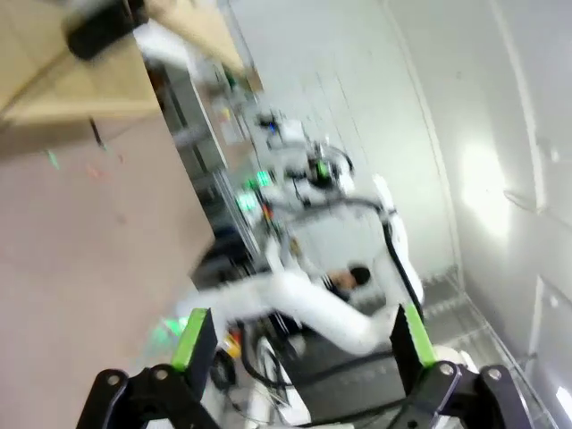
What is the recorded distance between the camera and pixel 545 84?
50.27 inches

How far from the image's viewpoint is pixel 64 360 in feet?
1.124

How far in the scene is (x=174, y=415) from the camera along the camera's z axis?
80 mm

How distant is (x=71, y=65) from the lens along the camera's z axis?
0.321m

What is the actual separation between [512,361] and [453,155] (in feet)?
6.831

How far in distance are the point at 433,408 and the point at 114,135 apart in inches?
30.27

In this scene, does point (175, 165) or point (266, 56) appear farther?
point (266, 56)

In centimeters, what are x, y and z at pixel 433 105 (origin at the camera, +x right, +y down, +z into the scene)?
(151.1, -117.5, 296.7)

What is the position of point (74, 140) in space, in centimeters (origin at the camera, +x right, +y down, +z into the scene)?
(-40.5, -15.0, 51.1)

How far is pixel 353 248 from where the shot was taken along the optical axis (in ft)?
12.034

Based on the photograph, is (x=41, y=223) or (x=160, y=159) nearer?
(x=41, y=223)

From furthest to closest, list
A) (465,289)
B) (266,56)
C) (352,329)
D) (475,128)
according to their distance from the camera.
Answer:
(465,289) → (266,56) → (475,128) → (352,329)

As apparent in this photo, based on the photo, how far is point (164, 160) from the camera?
2.865 feet

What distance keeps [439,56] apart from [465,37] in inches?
21.64

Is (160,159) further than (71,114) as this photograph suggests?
Yes

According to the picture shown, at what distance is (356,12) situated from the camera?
289.5 cm

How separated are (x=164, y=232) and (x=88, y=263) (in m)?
0.284

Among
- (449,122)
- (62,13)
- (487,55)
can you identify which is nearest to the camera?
(62,13)

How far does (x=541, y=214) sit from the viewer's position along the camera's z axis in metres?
1.730

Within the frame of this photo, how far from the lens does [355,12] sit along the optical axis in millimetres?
2899

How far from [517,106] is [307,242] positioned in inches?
101.74

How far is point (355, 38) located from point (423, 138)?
4.302 ft

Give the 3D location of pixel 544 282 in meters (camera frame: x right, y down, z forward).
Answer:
(1.910, 0.468, 1.829)
